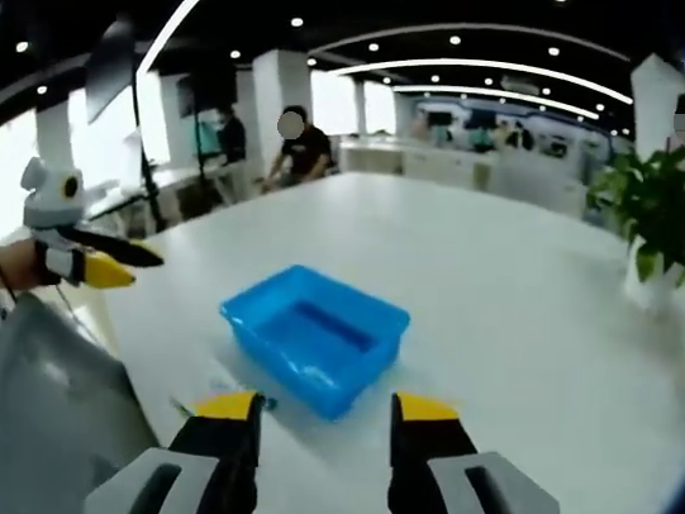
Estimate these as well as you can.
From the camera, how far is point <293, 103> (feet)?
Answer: 11.1ft
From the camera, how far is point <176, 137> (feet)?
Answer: 10.5ft
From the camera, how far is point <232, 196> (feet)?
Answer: 7.0ft
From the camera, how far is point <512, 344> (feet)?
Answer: 0.9ft
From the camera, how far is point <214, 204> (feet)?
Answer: 6.9ft
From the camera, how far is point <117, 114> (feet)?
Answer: 7.4ft
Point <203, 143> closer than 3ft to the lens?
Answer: no
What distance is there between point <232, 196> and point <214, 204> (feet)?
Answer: 0.6ft
